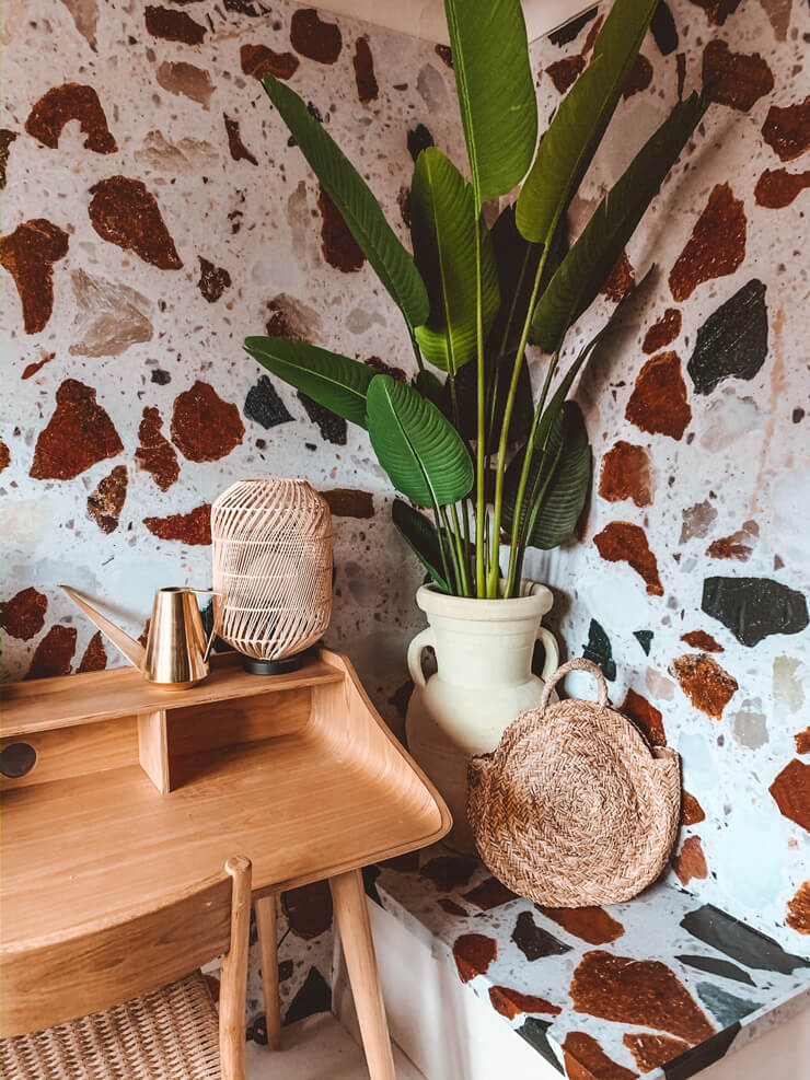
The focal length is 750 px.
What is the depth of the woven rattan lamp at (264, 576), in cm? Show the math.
Edge pixels: (267, 479), (271, 673)
Actual size ≈ 37.6 cm
Apparent size = √((271 − 267)² + (673 − 479)²) = 194 px
Distance = focal length × actual size / apparent size = 750 × 37.6 / 194 = 145.4 cm
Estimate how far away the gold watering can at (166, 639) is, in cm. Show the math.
Edge pixels: (65, 594), (222, 597)
Actual size ≈ 28.6 cm
Apparent size = √((222 − 65)² + (597 − 594)²) = 157 px
Distance = focal length × actual size / apparent size = 750 × 28.6 / 157 = 136.6 cm
